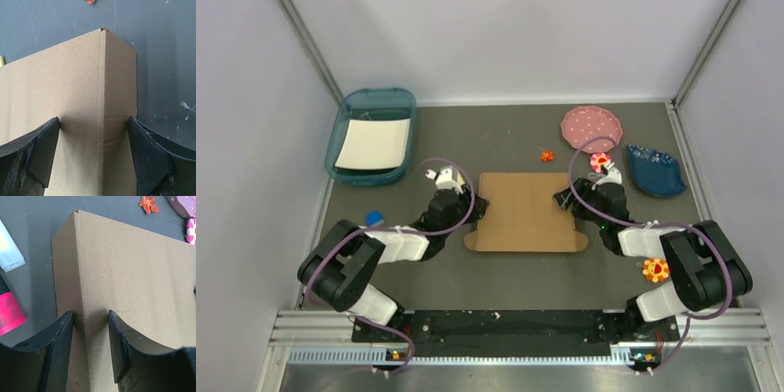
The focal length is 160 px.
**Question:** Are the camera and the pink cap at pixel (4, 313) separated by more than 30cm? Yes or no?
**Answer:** no

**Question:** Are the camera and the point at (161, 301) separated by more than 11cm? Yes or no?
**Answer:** yes

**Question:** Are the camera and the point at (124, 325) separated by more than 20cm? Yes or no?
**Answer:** no

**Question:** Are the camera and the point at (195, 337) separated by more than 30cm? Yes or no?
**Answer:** no

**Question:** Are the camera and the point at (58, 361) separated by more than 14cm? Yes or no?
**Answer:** no

